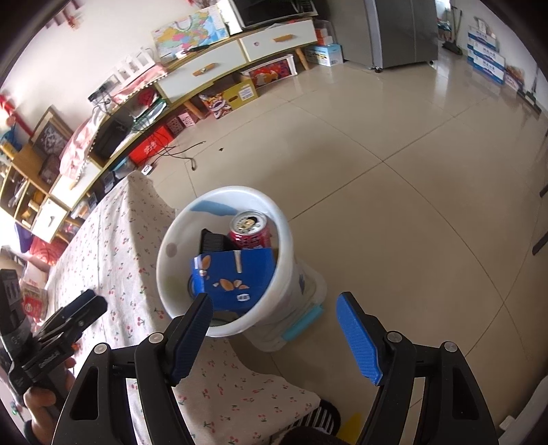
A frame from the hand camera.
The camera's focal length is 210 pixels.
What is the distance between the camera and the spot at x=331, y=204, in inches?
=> 22.4
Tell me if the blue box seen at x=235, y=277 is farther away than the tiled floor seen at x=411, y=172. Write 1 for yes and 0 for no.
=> 0
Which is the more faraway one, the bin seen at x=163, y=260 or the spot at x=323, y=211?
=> spot at x=323, y=211
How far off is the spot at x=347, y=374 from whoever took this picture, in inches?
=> 14.9
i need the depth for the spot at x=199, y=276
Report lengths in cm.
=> 23.7
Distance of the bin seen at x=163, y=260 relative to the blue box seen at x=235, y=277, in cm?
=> 10.9
